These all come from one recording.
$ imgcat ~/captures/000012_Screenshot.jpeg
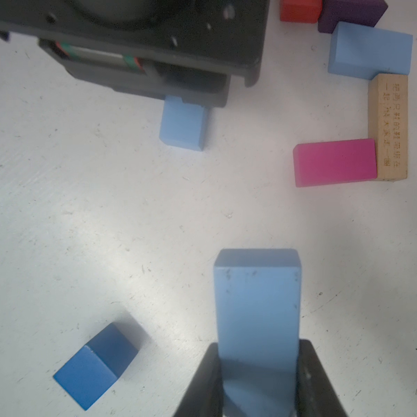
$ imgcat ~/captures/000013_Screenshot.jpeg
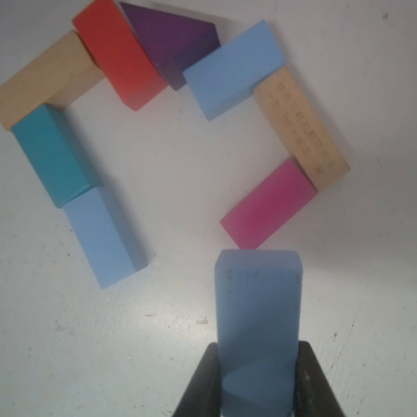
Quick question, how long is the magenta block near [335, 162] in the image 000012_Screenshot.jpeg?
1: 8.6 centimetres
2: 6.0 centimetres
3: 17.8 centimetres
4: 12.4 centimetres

2

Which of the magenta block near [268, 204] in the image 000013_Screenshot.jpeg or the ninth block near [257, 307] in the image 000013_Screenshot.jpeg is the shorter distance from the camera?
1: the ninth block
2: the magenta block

1

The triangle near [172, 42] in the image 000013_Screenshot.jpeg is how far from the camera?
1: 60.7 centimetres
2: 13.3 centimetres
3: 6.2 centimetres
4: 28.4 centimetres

2

